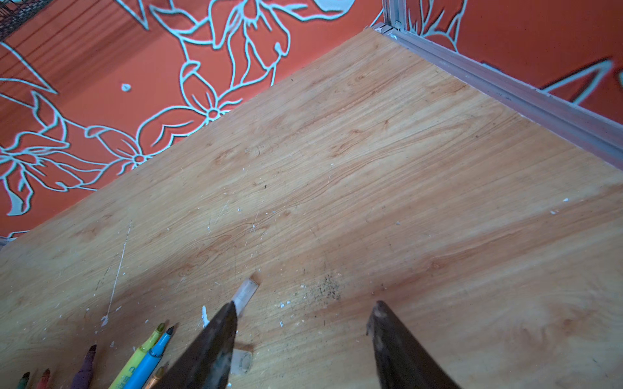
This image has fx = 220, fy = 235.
(1) At what distance from the camera does point 443,54 appear? A rough figure will do.
Solution: The depth is 0.39 meters.
(2) What's the camera depth reading for point 297,303? A rough figure will do.
Solution: Point 297,303 sits about 0.20 meters away.
(3) Depth-wise, point 418,92 or point 459,265: which comes first?
Solution: It's point 459,265.
(4) How far off is point 113,171 from whoever took this picture? A rough figure will do.
Solution: Somewhere near 0.58 meters.
(5) What is the distance between point 418,92 and point 459,265, measured point to point? A rough figure will do.
Solution: Around 0.22 meters.
